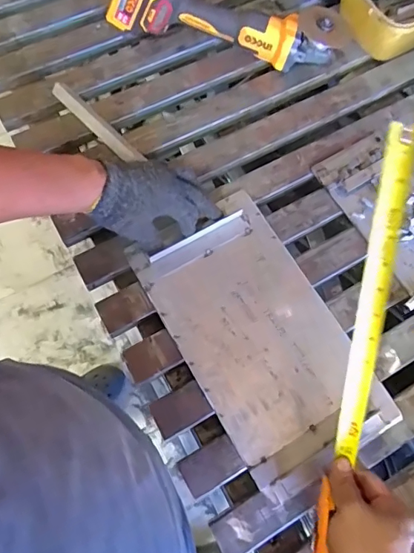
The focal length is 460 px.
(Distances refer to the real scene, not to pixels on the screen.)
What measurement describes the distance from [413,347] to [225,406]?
269 millimetres

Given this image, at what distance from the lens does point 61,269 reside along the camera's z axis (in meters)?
1.553

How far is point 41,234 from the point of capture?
1.656 meters

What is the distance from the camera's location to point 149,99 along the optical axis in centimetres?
74.7

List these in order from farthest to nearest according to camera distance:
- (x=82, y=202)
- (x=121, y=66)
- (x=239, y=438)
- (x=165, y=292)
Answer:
(x=121, y=66) > (x=165, y=292) > (x=239, y=438) > (x=82, y=202)

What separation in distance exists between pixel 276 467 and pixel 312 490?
5.1cm

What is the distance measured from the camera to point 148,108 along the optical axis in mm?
745

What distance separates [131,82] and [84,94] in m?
0.079

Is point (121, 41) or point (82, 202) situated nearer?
point (82, 202)

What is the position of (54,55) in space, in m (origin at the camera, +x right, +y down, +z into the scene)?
(-0.255, -0.371, 0.781)

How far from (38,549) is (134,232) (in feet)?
1.262

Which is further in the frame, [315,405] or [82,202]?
[315,405]

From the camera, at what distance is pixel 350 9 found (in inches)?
29.93

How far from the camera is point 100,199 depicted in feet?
1.754

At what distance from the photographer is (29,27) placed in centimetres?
80.6

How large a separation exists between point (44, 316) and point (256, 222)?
110.4 centimetres

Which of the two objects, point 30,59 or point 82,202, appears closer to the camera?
point 82,202

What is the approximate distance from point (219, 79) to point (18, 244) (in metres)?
1.169

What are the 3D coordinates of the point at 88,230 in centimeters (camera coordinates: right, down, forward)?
(-17.0, -6.6, 67.4)

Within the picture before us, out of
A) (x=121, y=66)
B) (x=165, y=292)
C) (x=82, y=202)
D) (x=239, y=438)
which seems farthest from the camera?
(x=121, y=66)

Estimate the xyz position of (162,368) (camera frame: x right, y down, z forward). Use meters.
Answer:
(-0.058, 0.119, 0.605)

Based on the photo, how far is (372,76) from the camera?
764 mm

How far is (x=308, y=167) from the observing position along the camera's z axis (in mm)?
701
